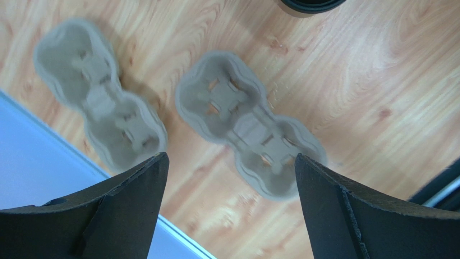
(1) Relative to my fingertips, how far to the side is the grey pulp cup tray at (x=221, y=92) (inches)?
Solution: 0.7 in left
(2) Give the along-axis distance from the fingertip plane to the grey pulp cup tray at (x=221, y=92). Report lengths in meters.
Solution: 0.175 m
